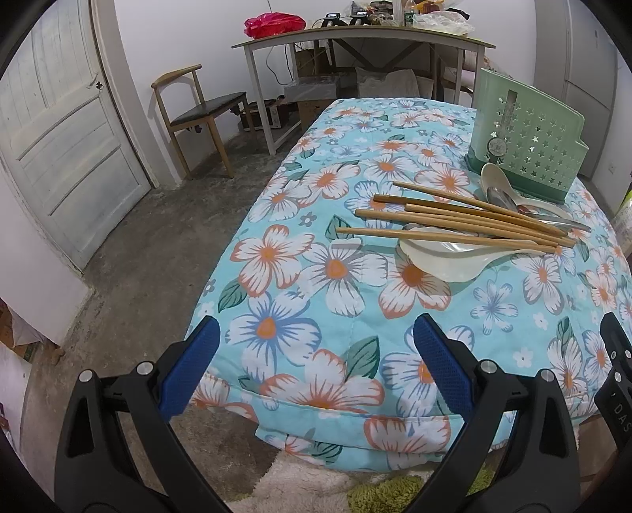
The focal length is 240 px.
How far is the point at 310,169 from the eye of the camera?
0.29 metres

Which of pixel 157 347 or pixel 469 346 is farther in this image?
pixel 157 347

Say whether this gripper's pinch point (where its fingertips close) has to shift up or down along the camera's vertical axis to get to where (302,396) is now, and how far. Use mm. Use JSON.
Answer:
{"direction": "down", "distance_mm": 59}

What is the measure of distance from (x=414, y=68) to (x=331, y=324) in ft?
6.79

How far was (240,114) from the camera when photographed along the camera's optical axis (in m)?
1.63

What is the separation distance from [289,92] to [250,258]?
1.31 meters

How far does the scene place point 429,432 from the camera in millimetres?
105

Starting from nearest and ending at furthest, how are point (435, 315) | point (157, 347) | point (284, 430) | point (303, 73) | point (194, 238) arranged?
point (284, 430)
point (435, 315)
point (157, 347)
point (194, 238)
point (303, 73)

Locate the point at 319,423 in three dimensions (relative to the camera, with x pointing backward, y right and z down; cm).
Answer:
(-12.7, 0.1, 11.0)

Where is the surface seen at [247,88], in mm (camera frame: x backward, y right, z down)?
(-1614, -581, -1349)

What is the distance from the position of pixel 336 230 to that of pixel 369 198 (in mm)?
56

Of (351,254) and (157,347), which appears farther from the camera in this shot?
(157,347)

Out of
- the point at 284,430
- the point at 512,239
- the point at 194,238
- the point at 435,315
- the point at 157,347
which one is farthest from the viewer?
the point at 194,238

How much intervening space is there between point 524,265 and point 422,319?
0.16 metres

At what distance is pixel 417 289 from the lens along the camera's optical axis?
0.556 ft

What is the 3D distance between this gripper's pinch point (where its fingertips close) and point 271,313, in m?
0.06

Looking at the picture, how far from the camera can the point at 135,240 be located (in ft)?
3.49

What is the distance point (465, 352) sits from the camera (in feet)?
0.24

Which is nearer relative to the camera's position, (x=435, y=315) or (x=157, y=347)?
(x=435, y=315)

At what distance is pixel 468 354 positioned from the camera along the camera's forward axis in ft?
0.23

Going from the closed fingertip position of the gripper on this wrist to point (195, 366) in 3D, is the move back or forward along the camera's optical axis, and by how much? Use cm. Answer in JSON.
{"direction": "back", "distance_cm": 5.1}

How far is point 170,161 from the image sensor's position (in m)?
1.24

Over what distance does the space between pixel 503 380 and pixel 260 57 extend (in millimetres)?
2208

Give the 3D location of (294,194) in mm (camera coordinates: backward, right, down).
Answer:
(-260, -26, -62)

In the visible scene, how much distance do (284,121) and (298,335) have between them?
191.6 centimetres

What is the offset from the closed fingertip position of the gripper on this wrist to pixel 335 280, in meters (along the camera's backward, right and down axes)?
(-0.052, 0.013, -0.013)

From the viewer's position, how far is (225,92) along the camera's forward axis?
1429 mm
